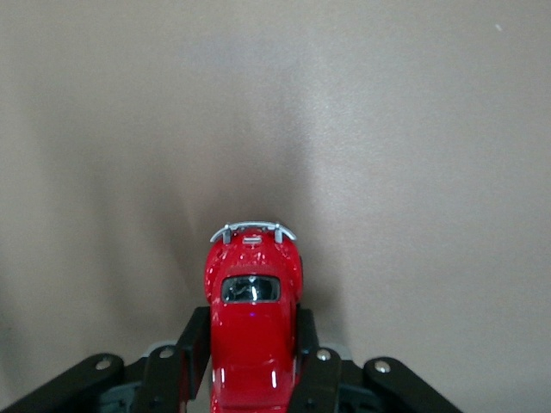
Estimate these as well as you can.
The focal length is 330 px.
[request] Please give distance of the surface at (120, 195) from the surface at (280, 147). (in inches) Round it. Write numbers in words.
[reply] Three inches.
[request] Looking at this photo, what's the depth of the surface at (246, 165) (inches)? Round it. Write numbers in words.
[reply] Six inches.
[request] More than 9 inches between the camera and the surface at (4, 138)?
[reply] No.
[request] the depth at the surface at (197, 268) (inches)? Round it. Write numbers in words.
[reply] Seven inches.
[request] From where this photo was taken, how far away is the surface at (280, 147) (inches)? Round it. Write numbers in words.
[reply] Six inches.
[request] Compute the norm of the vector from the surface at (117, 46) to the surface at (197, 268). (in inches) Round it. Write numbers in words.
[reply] Four inches.
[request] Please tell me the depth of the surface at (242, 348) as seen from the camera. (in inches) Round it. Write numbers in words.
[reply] Five inches.
